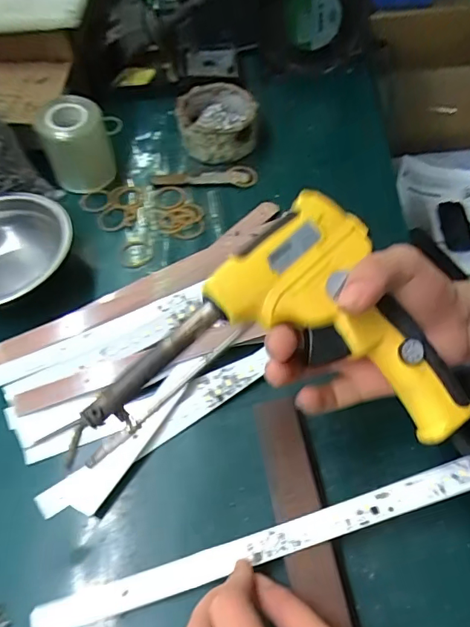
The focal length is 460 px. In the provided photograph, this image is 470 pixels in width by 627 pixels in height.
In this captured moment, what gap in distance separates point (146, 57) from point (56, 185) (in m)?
0.23

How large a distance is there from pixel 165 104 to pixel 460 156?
0.73 m

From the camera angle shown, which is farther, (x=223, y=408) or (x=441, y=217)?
(x=441, y=217)

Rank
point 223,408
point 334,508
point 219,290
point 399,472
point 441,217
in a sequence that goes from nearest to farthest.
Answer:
1. point 219,290
2. point 334,508
3. point 399,472
4. point 223,408
5. point 441,217

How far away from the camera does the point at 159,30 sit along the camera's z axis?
58.5 centimetres

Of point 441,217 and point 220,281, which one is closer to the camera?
point 220,281

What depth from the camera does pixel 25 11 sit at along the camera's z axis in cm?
53.8

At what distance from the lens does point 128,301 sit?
1.260 ft

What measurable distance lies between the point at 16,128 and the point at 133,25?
186 mm

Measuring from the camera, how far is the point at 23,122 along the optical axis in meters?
0.51

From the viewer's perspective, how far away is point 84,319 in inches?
14.89

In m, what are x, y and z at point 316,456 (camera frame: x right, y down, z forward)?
(0.057, 0.099, 0.306)

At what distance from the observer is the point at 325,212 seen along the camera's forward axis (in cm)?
25.2

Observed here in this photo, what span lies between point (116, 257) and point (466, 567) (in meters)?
0.37

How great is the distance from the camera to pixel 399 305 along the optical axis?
0.25 meters

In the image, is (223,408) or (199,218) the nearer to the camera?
(223,408)

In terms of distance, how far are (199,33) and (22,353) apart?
17.32 inches

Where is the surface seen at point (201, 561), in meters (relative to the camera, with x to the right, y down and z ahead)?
(-0.021, 0.151, 0.265)

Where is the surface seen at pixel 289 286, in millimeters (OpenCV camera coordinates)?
(28, -13, 242)

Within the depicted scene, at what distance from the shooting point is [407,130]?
3.740 ft

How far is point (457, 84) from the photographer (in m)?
1.15

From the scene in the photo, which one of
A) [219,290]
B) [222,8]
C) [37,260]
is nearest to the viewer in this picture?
[219,290]

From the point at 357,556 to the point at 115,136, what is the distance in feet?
1.67
